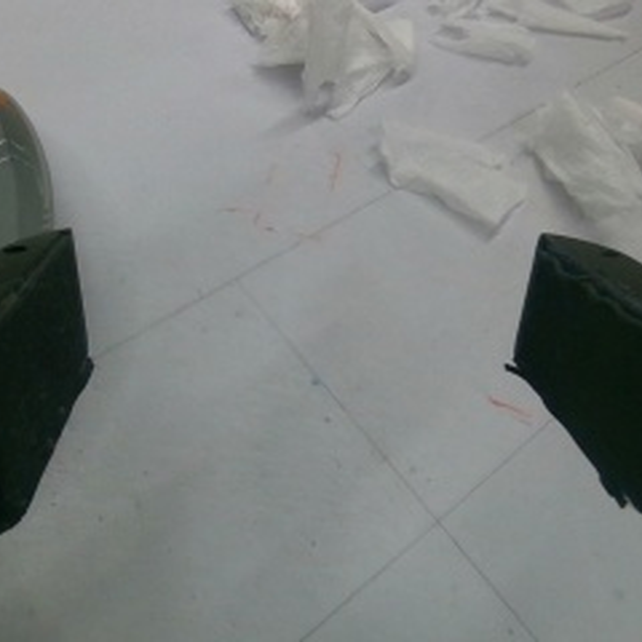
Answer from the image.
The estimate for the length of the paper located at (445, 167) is 2.2 inches.
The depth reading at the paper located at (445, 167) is 8.5 inches.
